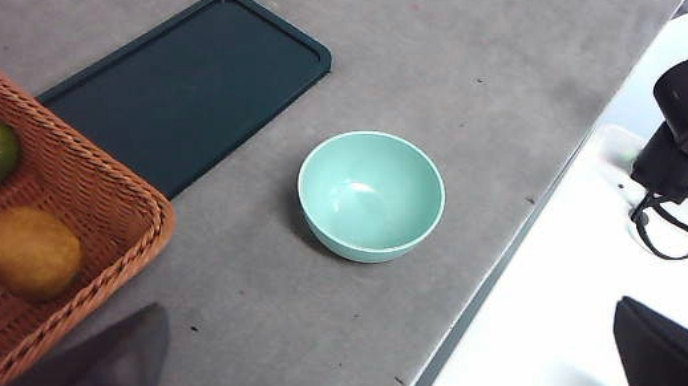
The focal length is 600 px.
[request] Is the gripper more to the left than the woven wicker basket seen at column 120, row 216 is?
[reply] no
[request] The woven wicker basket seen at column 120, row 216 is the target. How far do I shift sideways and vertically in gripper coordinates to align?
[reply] left: 207 mm, down: 120 mm
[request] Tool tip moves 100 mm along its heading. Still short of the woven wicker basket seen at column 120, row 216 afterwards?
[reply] yes
